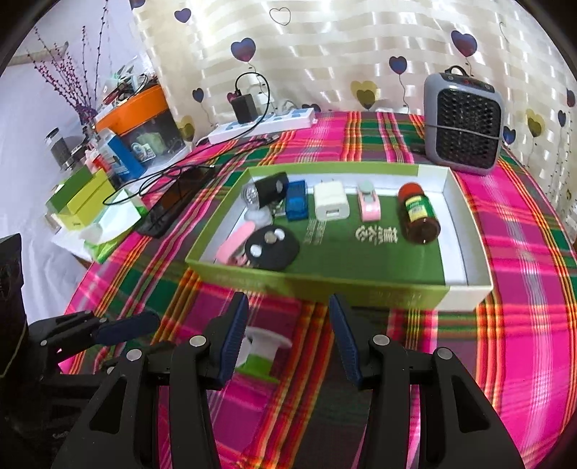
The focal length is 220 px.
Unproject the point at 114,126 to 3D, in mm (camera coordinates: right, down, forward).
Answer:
(-462, -308, 398)

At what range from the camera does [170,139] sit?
495 millimetres

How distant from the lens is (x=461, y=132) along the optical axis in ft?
0.601

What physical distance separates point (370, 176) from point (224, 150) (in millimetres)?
331

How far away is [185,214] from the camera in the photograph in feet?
0.974

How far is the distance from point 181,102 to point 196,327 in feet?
1.778

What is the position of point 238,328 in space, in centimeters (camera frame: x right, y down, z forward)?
(-2.2, 3.9, 9.4)

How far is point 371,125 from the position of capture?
37.0 centimetres

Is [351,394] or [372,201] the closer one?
[351,394]

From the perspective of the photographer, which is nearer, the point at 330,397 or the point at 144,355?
the point at 144,355

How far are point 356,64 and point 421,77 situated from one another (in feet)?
0.489

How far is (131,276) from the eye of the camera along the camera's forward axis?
0.775ft

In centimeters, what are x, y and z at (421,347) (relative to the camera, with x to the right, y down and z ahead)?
(9.2, 7.2, 11.9)

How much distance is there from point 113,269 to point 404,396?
36.5 cm

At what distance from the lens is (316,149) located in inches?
13.04

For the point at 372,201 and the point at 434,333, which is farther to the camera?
the point at 372,201

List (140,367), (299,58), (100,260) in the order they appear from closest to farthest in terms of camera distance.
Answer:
(140,367)
(100,260)
(299,58)

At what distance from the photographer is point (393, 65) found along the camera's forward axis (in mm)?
317

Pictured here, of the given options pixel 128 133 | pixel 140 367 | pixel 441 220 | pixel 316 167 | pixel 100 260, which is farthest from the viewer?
pixel 128 133

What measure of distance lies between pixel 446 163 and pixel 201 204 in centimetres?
34.6

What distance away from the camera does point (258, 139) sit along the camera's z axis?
0.414 meters

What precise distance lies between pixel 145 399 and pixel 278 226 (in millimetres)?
168

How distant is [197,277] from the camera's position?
0.207 metres
